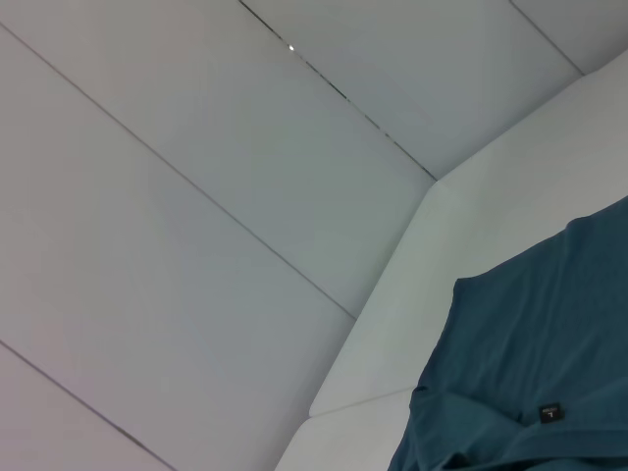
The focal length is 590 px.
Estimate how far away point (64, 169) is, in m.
0.958
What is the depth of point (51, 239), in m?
0.913
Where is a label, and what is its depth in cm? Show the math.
Location: (552, 413)
Opposite edges: (540, 416), (563, 410)
Size in pixels = sqrt((563 - 540)^2 + (416 - 410)^2) = 24 px
Physical size: about 1.7 cm
Distance from the camera = focal length * physical size / size in pixels = 590 * 1.7 / 24 = 41.8 cm
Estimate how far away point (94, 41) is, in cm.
104.1
